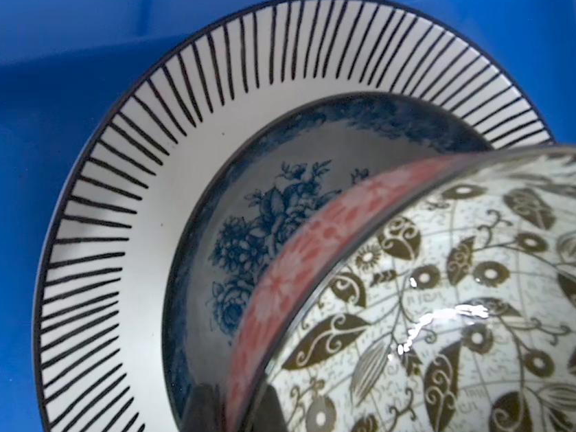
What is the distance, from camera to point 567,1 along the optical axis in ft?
0.873

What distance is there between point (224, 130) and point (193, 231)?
39 millimetres

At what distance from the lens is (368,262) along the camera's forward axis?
0.139 metres

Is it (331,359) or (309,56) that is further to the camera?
(309,56)

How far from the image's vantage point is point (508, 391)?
15.3 centimetres

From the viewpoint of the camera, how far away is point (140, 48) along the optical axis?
0.183 meters

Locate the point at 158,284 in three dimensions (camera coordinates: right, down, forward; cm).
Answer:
(-4.7, 2.2, 16.6)

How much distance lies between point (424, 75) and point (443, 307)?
0.082m

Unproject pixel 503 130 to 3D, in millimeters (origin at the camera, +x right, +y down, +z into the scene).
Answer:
(83, -33, 191)

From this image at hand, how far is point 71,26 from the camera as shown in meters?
0.148

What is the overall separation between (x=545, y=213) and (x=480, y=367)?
2.07 inches

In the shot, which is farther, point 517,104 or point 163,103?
point 517,104

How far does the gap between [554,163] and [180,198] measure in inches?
4.48

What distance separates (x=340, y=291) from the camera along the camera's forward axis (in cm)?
13.8

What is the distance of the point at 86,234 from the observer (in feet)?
0.453

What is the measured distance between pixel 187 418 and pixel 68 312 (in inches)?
2.79

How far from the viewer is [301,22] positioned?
155mm

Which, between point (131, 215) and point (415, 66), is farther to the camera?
point (415, 66)

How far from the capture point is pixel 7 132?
170 mm

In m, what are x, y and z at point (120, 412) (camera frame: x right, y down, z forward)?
(-0.056, 0.060, 0.156)

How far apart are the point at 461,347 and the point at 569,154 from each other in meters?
0.078

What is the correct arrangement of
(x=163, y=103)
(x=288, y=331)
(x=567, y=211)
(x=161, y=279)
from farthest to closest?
(x=161, y=279), (x=163, y=103), (x=567, y=211), (x=288, y=331)

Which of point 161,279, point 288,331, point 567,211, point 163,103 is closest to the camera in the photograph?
point 288,331
